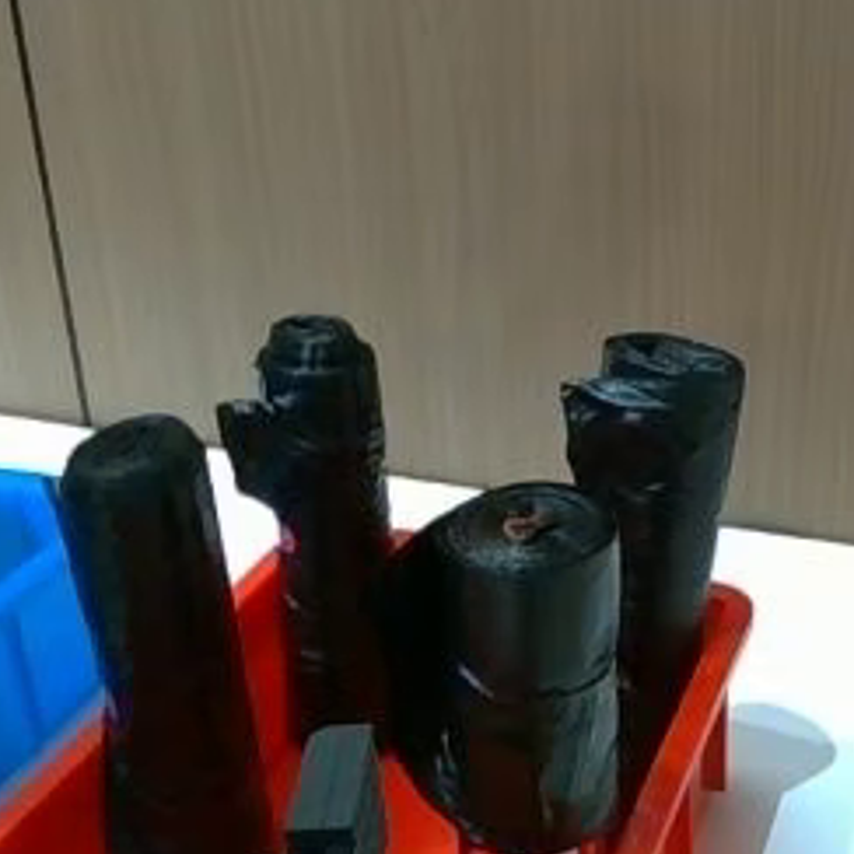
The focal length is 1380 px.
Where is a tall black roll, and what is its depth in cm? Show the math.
Position in the image: (183, 754)
Edge pixels: (99, 666), (237, 645)
Apparent size = sqrt((237 - 99)**2 + (666 - 645)**2) = 140 px
True size ~ 3.7 cm
Distance = focal length * true size / apparent size = 1380 * 3.7 / 140 = 36.5 cm
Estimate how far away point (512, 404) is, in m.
0.681
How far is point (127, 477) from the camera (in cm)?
36.5
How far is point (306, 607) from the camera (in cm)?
47.6
